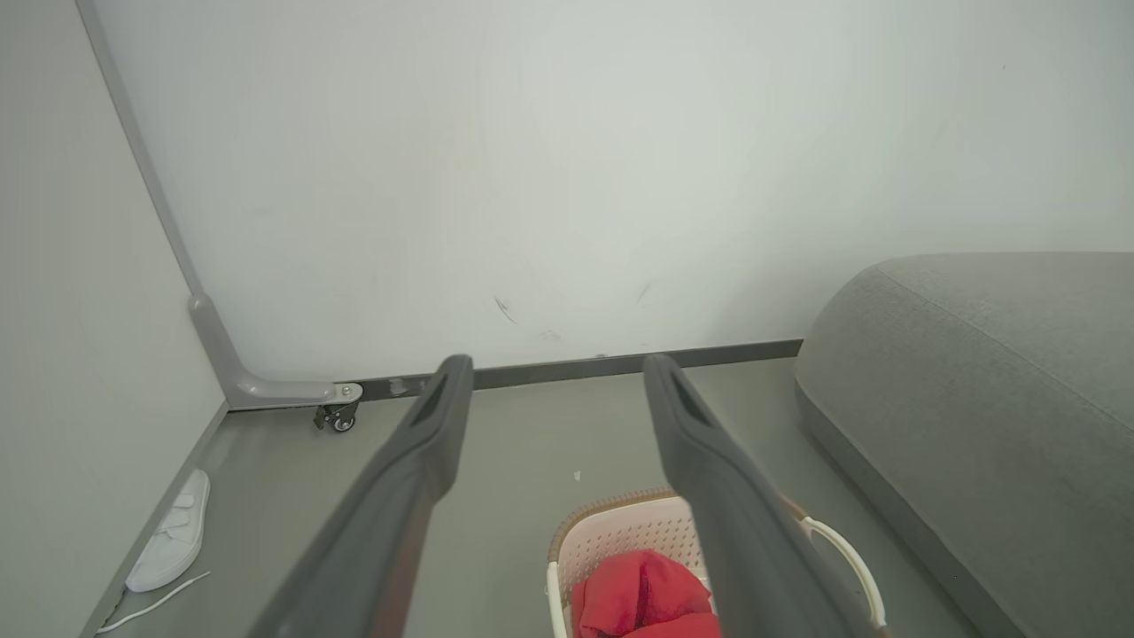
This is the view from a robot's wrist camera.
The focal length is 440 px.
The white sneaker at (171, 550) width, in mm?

I'd estimate 57 mm.

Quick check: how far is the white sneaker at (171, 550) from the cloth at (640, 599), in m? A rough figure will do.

The distance is about 0.56 m.

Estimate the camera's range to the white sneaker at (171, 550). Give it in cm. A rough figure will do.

About 50 cm from the camera.

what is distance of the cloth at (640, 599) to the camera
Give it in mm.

That's 421 mm.

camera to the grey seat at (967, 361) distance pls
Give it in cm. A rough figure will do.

The camera is 46 cm from the grey seat at (967, 361).

